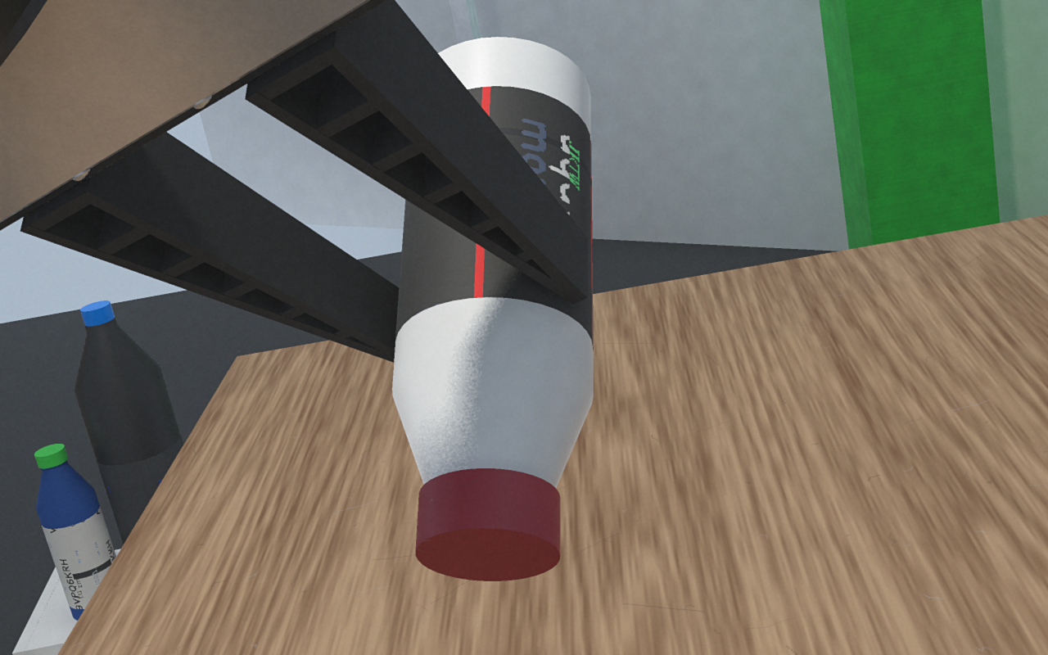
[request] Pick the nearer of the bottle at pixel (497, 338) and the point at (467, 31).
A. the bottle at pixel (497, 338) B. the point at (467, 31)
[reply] A
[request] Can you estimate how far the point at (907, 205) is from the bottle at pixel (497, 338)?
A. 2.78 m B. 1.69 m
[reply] A
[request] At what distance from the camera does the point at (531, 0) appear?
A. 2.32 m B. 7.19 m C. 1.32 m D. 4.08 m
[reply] D
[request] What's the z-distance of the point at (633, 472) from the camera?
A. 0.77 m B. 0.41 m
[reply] A
